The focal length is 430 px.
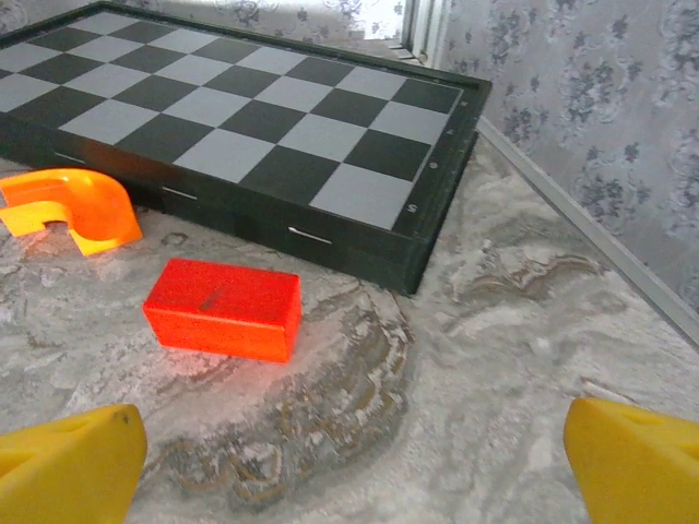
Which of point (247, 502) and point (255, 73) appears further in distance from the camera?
point (255, 73)

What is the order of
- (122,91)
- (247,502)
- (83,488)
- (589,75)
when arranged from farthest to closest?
1. (589,75)
2. (122,91)
3. (247,502)
4. (83,488)

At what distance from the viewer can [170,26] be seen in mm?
352

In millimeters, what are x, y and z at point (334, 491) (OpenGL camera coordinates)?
(-6, -85, -156)

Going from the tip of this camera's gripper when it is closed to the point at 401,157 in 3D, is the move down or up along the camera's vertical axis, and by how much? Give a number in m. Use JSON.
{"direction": "up", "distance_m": 0.093}

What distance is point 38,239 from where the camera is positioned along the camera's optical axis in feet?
0.772

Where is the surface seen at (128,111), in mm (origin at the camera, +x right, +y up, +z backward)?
(-135, 91, -256)

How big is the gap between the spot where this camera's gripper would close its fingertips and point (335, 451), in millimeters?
82

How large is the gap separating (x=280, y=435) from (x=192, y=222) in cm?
13.8

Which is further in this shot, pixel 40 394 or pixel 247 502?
pixel 40 394

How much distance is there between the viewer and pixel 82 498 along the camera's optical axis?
0.075m

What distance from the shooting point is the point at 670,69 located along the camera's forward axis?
0.889 feet

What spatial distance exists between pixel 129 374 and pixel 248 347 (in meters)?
0.053

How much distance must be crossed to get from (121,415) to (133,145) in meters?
0.188

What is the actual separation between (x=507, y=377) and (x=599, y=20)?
28.1cm

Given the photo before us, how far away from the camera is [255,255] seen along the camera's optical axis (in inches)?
9.21

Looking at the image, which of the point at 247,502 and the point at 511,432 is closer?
the point at 247,502

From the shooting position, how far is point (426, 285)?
226 mm

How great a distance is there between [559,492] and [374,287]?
0.389ft

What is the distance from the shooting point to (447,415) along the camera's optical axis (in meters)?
0.178

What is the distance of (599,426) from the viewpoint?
8.3cm

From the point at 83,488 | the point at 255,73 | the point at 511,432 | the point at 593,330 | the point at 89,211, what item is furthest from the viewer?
the point at 255,73

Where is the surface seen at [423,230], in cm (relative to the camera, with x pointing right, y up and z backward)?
(3.3, 1.4, -19.4)

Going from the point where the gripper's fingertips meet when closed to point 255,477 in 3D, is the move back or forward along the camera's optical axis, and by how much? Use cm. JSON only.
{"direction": "forward", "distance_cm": 6.5}

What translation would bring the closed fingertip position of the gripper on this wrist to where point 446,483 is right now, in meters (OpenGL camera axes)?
(0.035, -0.048, -0.067)

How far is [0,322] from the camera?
0.198 metres

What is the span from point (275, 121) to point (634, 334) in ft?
0.742
